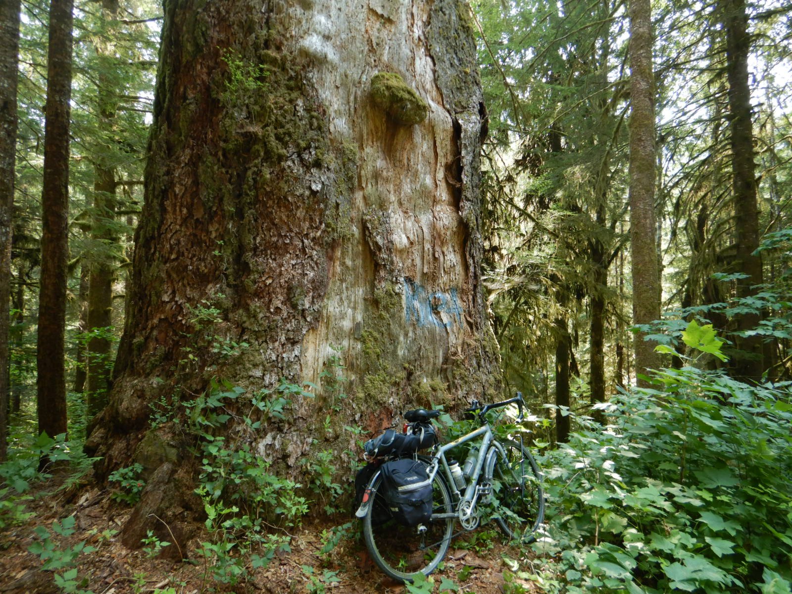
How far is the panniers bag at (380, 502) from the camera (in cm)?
322.1
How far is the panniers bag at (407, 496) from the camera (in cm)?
304.3
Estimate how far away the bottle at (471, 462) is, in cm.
360.7
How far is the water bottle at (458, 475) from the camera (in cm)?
349.3
